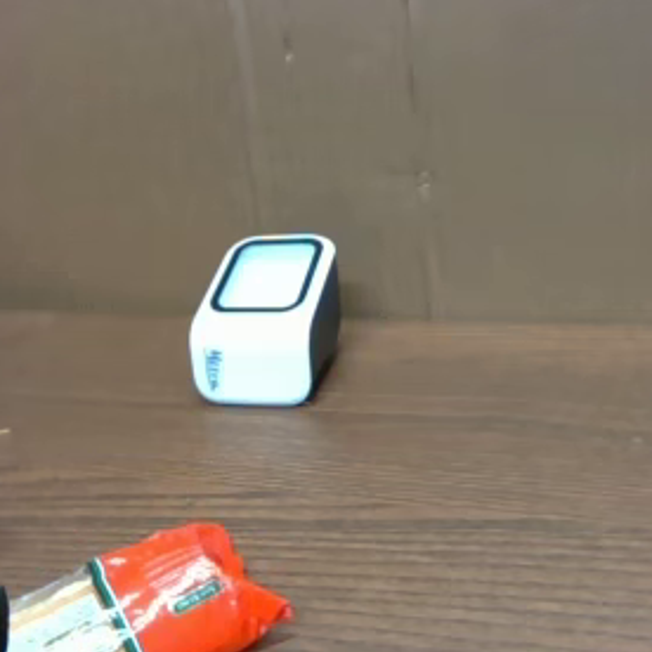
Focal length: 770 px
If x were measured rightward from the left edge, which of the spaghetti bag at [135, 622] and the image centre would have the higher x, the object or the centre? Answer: the centre
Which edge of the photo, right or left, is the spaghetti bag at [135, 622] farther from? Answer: right
